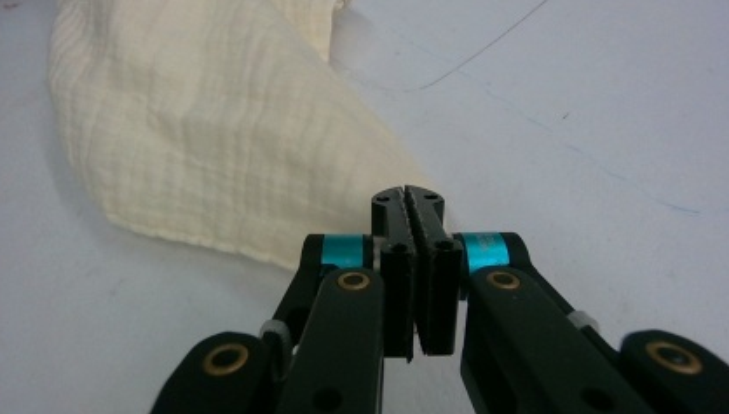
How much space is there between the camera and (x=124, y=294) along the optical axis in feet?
0.474

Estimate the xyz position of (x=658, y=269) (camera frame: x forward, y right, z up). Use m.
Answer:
(0.135, 0.105, -0.022)

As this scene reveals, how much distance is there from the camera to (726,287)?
13.0cm

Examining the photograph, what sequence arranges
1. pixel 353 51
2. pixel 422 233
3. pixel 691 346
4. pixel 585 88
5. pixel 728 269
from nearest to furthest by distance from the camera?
pixel 691 346
pixel 422 233
pixel 728 269
pixel 585 88
pixel 353 51

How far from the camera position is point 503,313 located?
0.062 meters

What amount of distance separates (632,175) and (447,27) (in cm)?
11.8

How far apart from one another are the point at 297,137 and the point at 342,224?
38 mm

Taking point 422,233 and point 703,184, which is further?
point 703,184

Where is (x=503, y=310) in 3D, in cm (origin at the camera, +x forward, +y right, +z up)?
(6.3, 2.3, -1.7)

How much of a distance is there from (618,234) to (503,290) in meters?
0.102

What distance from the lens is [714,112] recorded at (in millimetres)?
165

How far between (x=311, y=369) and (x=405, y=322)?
34 millimetres

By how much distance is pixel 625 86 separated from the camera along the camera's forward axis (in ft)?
0.577

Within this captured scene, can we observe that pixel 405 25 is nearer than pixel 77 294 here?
No

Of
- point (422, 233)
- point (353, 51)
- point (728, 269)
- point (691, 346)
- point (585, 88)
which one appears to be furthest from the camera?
point (353, 51)

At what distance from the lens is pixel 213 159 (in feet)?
0.501

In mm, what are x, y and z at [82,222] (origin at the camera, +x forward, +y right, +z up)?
(161, -121, -7)

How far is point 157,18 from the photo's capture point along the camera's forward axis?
0.559ft

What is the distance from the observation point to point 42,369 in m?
0.133

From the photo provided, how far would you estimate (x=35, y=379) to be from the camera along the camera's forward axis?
0.132m

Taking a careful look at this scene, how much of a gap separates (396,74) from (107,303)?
0.527 feet

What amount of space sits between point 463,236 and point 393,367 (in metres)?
0.062

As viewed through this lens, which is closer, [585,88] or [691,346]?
[691,346]
